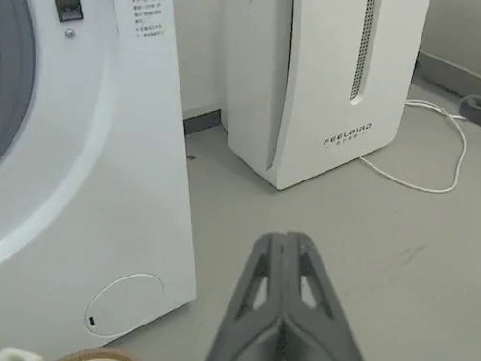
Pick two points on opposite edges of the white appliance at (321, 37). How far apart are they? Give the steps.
Actual size ≈ 40.4 cm
Edges: (224, 37), (420, 37)
Apparent size = 420 - 224 = 196 px
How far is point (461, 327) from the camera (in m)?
0.783
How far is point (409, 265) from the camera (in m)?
0.890
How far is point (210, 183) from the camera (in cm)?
104.4
